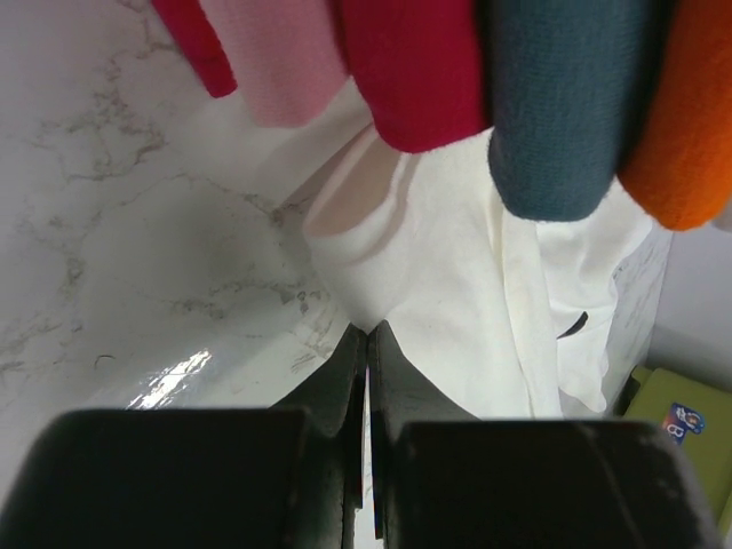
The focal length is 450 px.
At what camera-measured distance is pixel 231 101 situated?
113mm

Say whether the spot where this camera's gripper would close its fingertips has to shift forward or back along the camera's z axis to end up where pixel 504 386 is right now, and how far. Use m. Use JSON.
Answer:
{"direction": "forward", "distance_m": 0.114}

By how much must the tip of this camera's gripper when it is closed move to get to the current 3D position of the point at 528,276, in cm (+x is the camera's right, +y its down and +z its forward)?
(8.6, -1.9, 9.3)

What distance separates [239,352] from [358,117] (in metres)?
0.084

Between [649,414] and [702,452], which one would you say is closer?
[702,452]

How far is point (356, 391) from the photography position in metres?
0.091

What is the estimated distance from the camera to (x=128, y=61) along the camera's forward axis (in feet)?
0.310

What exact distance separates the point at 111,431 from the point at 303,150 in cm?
11.1

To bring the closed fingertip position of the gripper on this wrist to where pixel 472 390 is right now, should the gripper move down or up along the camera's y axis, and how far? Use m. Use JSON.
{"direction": "down", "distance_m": 0.043}

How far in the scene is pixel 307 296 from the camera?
154 mm

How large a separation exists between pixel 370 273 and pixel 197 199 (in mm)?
61

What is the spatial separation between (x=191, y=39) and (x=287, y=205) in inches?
2.01

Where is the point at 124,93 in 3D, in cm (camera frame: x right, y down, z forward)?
(-5.4, -4.0, 9.6)

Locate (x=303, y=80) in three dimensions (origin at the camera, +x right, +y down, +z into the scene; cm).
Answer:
(-0.9, -2.7, 6.1)

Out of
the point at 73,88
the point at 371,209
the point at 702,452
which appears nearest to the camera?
the point at 73,88

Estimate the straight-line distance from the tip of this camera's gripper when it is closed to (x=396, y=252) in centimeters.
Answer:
3.2

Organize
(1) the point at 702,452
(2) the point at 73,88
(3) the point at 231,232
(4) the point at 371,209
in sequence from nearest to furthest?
(2) the point at 73,88 < (3) the point at 231,232 < (4) the point at 371,209 < (1) the point at 702,452

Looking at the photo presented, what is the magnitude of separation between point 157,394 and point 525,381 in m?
0.224

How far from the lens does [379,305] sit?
0.527 ft

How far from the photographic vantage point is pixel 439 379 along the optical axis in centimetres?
21.8

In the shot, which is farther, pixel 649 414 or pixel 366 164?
pixel 649 414

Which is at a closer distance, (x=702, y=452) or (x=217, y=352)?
(x=217, y=352)

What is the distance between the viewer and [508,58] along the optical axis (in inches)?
2.07

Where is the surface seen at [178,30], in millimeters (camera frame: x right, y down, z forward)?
(-42, -53, 96)

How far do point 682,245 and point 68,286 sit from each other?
679mm

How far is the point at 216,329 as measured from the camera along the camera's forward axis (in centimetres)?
13.2

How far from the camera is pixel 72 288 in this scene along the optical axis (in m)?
0.101
